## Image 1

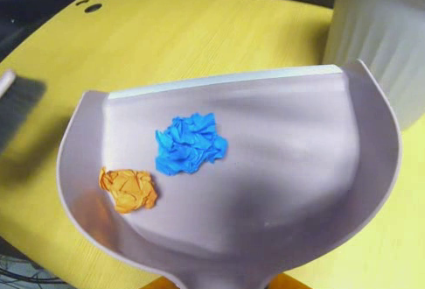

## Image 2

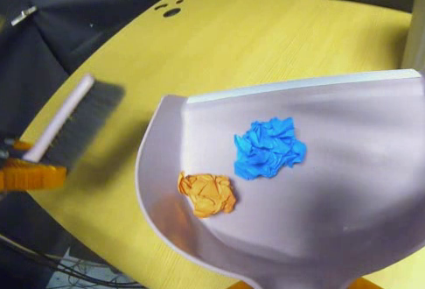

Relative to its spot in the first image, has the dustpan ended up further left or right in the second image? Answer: Right.
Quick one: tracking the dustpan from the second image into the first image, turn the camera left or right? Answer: Left.
